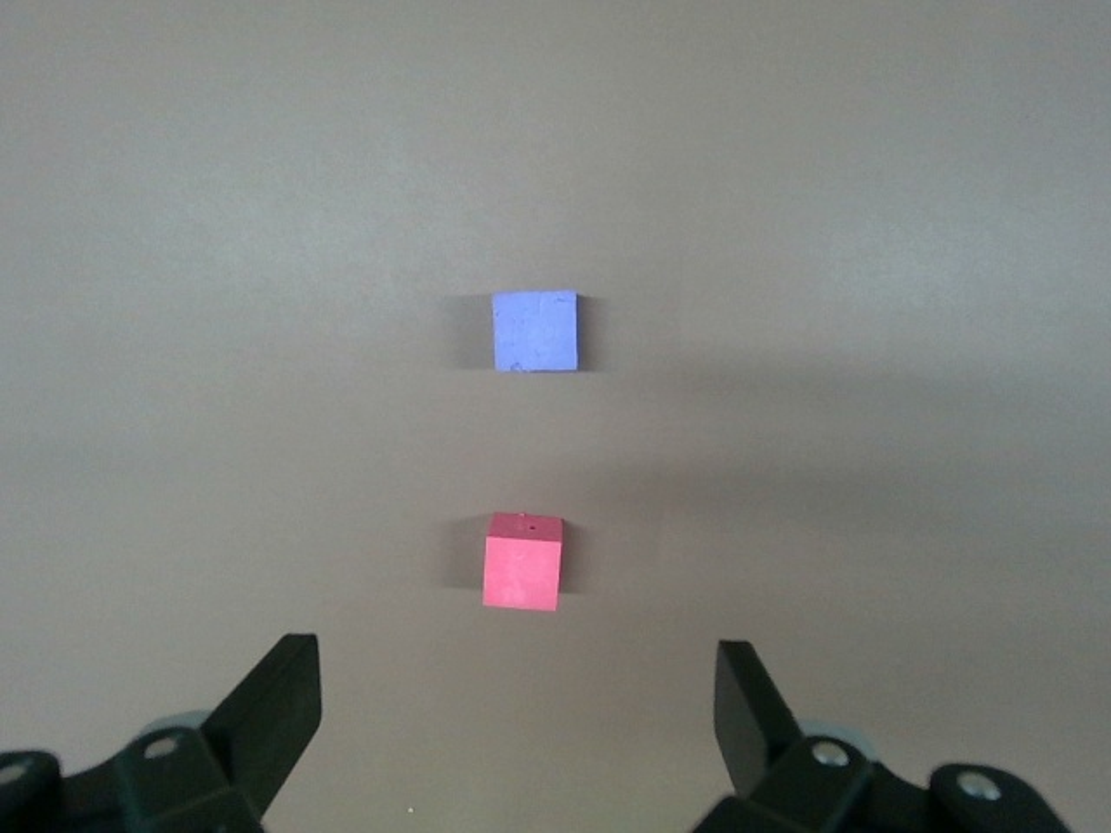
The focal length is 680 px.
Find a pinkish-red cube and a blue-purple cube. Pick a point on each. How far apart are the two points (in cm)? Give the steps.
Pinkish-red cube: at (523, 542), depth ~ 53.2 cm
Blue-purple cube: at (533, 321), depth ~ 49.8 cm
Offset across the image ~ 16.9 cm
Depth offset = 53.2 - 49.8 = 3.4 cm
Total distance = sqrt(offset across the image**2 + depth offset**2) = sqrt(16.9**2 + 3.4**2) = 17.2 cm
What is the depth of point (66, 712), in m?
0.617
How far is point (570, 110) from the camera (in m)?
0.528
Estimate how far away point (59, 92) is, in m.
0.521
